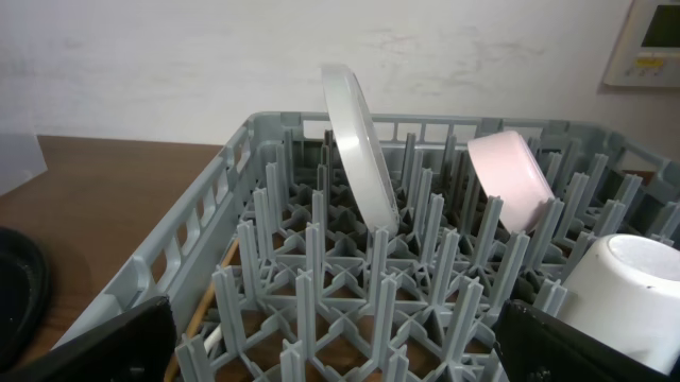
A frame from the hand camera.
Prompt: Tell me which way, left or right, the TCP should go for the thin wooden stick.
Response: left

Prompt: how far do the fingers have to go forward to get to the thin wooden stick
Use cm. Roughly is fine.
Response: 14

